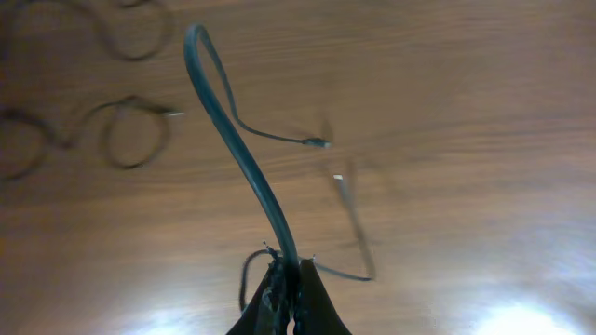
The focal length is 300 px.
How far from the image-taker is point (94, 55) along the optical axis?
0.473 meters

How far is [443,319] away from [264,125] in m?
0.363

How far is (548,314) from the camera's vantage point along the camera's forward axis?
1.287 ft

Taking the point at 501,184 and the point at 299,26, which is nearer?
the point at 501,184

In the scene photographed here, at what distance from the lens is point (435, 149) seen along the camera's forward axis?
0.418 m

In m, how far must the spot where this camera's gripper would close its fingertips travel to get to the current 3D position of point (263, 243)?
0.347

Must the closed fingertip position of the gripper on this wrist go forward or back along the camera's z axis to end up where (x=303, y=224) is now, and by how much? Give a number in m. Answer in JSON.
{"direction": "forward", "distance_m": 0.332}

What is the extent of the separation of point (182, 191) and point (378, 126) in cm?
30.1

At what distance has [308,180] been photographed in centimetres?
43.1

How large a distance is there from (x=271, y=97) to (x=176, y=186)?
19.3cm

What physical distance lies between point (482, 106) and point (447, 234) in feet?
0.602

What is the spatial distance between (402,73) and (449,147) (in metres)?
0.123

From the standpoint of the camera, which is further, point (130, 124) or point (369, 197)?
point (130, 124)

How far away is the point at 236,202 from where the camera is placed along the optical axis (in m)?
0.438

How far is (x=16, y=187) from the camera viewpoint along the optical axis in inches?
18.49

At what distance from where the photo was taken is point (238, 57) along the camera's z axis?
452 mm

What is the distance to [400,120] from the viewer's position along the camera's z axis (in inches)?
16.74

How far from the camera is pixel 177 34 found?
1.521 ft

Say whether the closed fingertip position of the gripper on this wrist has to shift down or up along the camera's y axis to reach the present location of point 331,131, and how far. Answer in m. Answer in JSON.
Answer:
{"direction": "up", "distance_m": 0.086}

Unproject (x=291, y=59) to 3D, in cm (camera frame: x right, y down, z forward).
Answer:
(-1.1, -16.1, 44.5)

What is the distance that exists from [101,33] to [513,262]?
69.4cm

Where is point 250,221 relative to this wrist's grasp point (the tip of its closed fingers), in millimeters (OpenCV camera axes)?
(-67, 42, 339)

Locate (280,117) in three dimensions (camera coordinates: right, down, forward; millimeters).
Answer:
(-26, -73, 440)

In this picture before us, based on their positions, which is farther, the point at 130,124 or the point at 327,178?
the point at 130,124

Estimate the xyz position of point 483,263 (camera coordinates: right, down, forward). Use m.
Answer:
(0.249, 0.129, 0.403)
